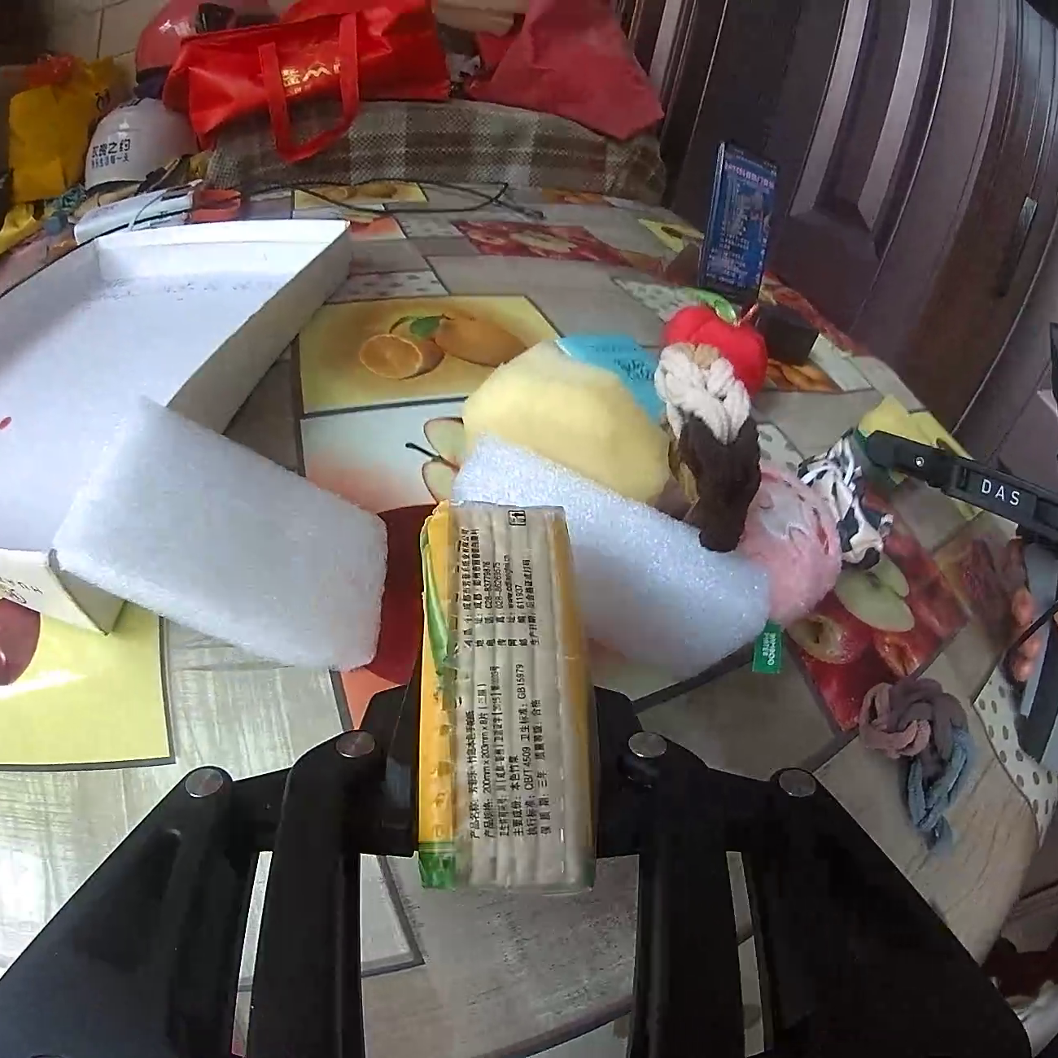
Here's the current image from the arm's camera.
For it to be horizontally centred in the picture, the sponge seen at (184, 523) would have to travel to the right.
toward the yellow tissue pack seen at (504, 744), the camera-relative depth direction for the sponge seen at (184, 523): closer
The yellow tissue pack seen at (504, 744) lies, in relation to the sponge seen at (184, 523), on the right side of it in the image.
